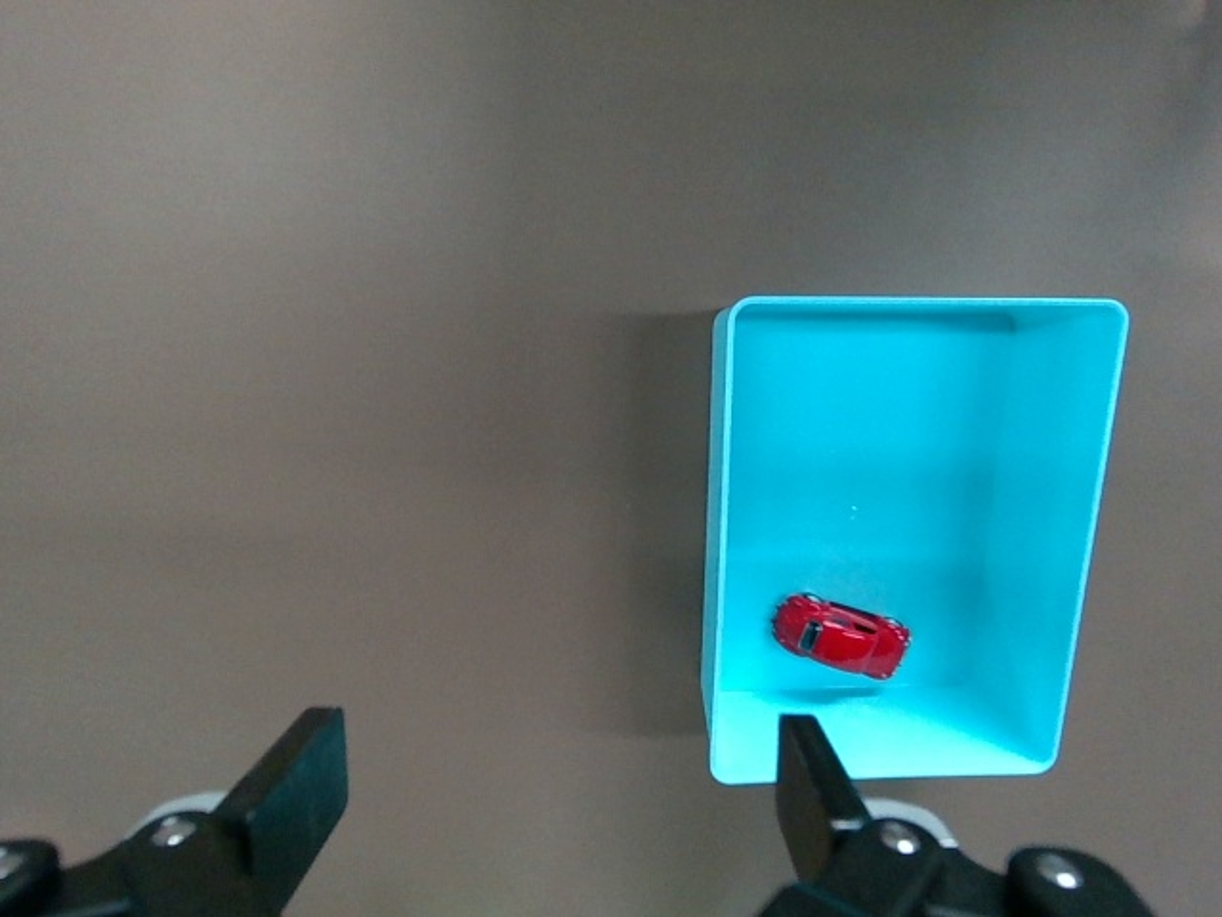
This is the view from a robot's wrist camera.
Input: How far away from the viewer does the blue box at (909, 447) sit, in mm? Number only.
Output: 534
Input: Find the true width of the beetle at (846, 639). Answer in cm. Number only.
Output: 4.5
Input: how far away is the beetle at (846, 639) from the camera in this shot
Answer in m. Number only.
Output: 0.519
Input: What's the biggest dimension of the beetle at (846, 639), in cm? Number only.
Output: 9.2
